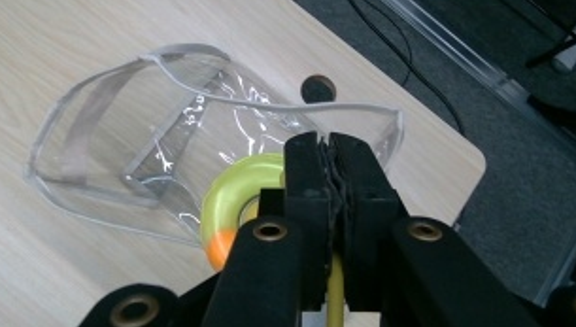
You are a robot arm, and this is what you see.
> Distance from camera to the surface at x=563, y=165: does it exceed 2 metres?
no
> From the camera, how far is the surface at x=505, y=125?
1.30 metres
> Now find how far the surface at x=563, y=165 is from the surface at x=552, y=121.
0.14 metres
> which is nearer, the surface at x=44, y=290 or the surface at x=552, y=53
the surface at x=44, y=290
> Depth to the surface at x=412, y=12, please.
1.32 metres
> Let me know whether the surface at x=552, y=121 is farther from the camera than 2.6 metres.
no
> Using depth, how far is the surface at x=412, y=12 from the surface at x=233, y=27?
0.96 metres
